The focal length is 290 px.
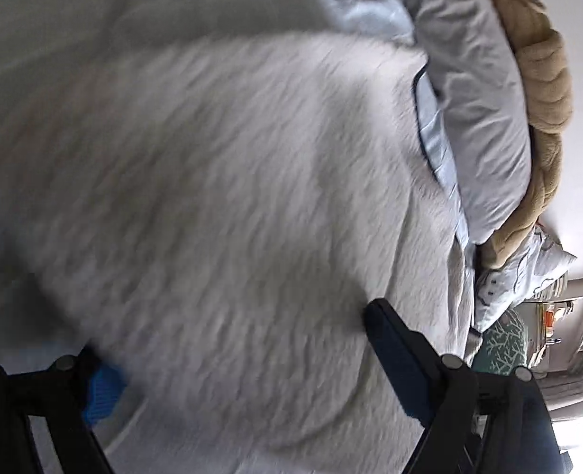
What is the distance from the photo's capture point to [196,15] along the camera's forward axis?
113mm

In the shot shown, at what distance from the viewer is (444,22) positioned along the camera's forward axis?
360mm

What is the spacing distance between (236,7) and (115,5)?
0.078 m

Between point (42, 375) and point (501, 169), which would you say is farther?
point (501, 169)

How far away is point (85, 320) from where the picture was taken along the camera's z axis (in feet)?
0.221

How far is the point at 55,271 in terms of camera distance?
0.063 metres

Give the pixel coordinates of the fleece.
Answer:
(222, 189)

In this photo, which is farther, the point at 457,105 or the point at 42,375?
the point at 457,105

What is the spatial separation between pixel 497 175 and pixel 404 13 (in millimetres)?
363

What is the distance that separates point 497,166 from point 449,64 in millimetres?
225

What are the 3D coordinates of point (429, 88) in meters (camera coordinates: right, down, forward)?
(0.254, -0.256, 0.429)

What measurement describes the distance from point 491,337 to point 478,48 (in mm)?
835

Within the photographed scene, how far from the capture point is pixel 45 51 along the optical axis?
0.061m

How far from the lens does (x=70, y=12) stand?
0.065 m

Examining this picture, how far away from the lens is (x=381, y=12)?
0.305 meters

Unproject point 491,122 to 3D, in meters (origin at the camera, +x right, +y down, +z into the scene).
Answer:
(0.398, -0.212, 0.438)

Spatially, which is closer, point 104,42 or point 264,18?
point 104,42

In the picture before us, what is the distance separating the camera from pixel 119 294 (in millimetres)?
72
